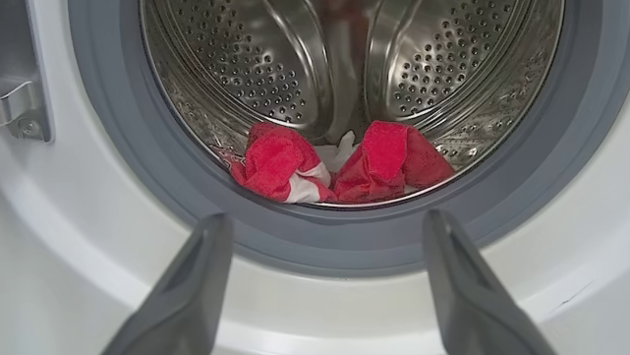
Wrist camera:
the spot at (177,195) distance from viewpoint - 33.8 centimetres
the spot at (307,73) distance from viewpoint - 66.3 centimetres
the spot at (272,145) distance from viewpoint - 39.9 centimetres
the spot at (62,173) distance from viewpoint - 33.1 centimetres
the spot at (409,247) distance from viewpoint - 36.1 centimetres
the spot at (369,340) distance from viewpoint - 40.7 centimetres
